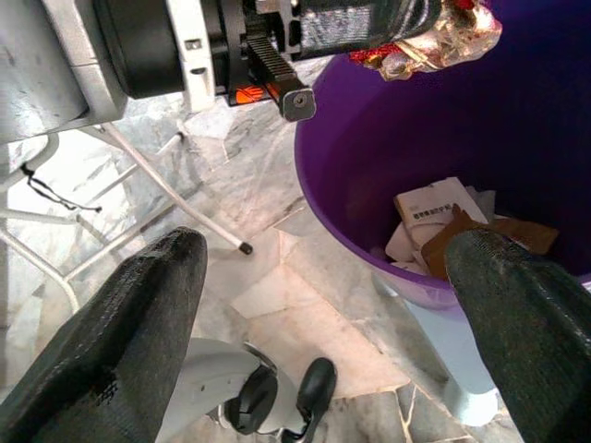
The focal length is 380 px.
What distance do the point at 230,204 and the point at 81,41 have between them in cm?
97.5

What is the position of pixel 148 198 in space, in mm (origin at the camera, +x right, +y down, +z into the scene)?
(-472, -59, 1219)

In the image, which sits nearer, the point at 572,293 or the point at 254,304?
the point at 572,293

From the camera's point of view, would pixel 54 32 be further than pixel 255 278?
No

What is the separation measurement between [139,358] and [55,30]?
8.6cm

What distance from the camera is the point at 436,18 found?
13.4 centimetres

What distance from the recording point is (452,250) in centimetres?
10.2

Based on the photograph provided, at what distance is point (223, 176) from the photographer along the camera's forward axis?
112.5 cm

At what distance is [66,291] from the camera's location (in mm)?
1144

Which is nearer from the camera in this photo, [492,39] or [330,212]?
[492,39]

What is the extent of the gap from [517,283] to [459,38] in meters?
0.104

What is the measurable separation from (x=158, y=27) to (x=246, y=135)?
108.2 centimetres

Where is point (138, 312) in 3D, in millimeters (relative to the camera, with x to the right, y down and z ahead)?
(-26, 16, 64)

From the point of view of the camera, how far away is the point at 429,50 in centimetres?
14.4

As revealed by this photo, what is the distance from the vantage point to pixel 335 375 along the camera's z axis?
736mm

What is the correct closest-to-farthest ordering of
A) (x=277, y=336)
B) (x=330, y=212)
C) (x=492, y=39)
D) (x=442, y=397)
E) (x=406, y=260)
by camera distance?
(x=492, y=39) < (x=330, y=212) < (x=406, y=260) < (x=442, y=397) < (x=277, y=336)

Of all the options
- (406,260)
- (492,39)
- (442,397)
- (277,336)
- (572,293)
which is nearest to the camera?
(572,293)

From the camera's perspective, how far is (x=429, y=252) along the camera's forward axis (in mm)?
472

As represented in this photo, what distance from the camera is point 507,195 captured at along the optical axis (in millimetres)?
498

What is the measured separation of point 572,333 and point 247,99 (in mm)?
121

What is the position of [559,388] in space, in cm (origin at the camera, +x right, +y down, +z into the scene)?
(4.5, 2.9, 6.2)

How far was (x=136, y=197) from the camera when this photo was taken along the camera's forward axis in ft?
4.084

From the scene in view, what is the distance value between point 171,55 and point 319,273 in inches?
30.92
